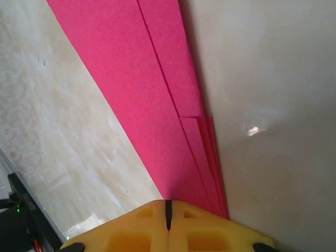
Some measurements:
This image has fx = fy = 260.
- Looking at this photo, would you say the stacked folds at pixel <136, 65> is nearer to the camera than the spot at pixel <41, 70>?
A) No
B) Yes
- B)
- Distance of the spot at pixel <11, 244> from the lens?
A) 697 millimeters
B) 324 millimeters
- B)
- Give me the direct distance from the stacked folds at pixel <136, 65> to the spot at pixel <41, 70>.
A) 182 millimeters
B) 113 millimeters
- B)
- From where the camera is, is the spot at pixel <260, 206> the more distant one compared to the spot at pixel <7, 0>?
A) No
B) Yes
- A)
